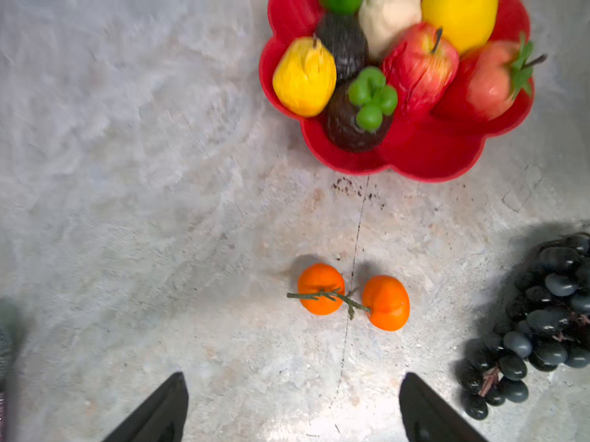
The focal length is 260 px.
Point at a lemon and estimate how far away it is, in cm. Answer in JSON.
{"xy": [304, 77], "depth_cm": 21.0}
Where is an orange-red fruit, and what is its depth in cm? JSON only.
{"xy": [385, 299], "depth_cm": 21.1}
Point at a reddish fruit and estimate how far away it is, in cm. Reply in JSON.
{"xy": [421, 64], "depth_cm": 21.4}
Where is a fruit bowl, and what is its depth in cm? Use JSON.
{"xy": [431, 149], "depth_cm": 24.9}
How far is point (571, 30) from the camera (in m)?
0.297
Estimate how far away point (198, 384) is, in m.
0.236
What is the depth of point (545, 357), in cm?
19.3
